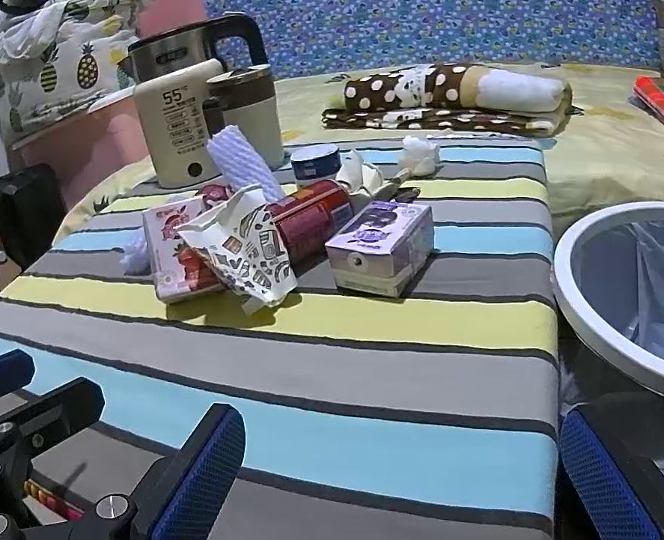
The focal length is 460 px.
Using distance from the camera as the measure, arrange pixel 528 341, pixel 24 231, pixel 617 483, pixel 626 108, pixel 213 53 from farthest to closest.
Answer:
pixel 24 231 > pixel 626 108 > pixel 213 53 > pixel 528 341 > pixel 617 483

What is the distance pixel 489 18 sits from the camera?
1.316 m

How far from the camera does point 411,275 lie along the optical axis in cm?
31.1

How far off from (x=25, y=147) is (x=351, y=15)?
3.906ft

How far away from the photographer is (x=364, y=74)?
147.2cm

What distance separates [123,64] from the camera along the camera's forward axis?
0.576m

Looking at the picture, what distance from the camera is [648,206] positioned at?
33.5 centimetres

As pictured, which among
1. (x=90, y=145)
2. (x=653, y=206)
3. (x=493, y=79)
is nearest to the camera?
(x=653, y=206)

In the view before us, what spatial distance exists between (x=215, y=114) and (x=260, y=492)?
43.8 cm

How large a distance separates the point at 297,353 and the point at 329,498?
10.6 centimetres

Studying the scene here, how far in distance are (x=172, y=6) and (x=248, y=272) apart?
166.6 cm

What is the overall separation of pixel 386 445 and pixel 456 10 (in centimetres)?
152.8

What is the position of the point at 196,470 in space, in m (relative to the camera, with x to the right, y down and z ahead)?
(-0.029, 0.041, 0.086)

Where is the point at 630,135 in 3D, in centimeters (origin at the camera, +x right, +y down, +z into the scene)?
(54.8, -26.2, 70.6)

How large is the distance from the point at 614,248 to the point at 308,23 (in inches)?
58.59

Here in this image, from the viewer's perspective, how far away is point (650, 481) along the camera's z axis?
0.219ft

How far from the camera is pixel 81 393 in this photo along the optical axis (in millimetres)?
154

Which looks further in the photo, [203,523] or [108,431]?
[108,431]

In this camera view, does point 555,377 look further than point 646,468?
Yes

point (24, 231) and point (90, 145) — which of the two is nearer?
point (24, 231)

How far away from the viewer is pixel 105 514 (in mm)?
71

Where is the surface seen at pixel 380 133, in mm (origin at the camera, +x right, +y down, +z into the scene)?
(92, -273, 893)

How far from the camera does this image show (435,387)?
0.757 feet
